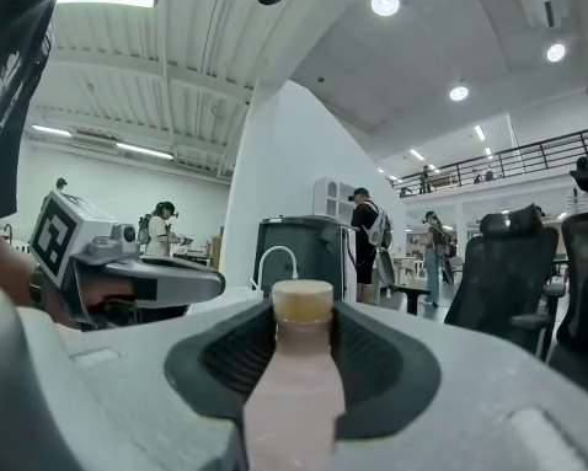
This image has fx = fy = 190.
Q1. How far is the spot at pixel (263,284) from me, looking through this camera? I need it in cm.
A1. 138.4 centimeters

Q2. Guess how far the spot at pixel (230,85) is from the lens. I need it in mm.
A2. 1674 millimeters

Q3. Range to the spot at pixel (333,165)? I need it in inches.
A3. 117.2 inches

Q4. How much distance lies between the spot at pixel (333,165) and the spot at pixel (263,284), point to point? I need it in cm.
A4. 240.8 centimeters

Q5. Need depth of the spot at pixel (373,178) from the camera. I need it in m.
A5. 3.515 meters

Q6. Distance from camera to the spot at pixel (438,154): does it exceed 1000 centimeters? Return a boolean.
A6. false

